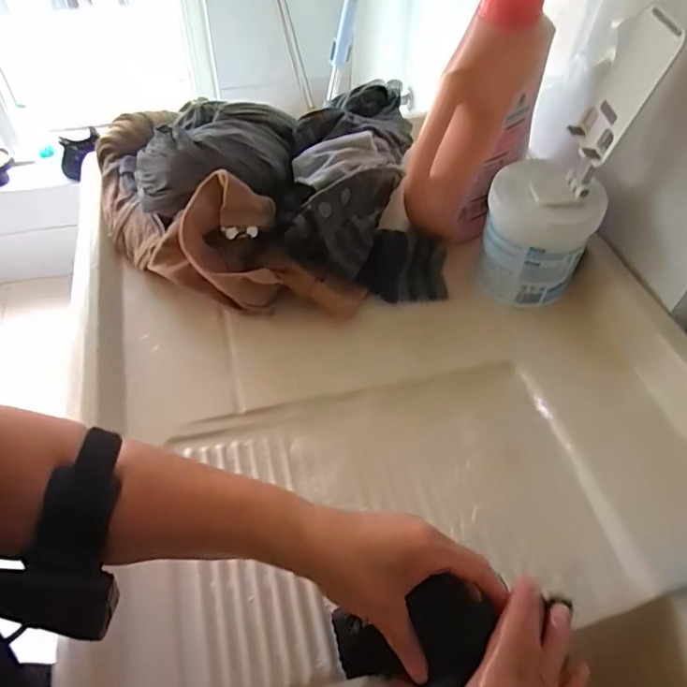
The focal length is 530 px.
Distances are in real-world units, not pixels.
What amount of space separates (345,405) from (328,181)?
237mm

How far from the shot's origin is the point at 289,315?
1.941 ft

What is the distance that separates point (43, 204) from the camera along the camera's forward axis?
1713 millimetres

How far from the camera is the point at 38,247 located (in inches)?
70.36

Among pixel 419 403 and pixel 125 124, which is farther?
pixel 125 124

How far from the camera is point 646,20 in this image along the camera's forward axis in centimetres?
43.1

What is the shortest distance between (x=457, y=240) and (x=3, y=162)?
159.3cm

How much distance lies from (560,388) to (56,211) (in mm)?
1718

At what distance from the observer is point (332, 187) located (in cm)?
55.6

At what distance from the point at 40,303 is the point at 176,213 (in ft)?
5.445

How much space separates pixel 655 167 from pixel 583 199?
0.069 m

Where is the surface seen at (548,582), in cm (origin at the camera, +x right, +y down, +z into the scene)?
(16.8, 19.7, 43.7)

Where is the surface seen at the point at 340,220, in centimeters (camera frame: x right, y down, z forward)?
(-0.3, -13.1, 56.4)

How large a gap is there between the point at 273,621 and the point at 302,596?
0.092 ft

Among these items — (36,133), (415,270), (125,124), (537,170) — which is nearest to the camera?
(537,170)

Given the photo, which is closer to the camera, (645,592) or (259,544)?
(259,544)

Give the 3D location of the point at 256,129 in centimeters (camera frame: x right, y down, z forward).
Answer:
(-9.4, -23.3, 57.9)

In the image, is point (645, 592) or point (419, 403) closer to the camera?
point (645, 592)

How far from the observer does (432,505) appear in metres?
0.471

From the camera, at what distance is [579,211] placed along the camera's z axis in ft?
1.691

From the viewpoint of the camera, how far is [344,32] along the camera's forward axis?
1.119 m

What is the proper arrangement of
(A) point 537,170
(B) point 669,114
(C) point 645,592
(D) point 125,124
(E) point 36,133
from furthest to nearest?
(E) point 36,133, (D) point 125,124, (A) point 537,170, (B) point 669,114, (C) point 645,592

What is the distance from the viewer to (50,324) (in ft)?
6.585
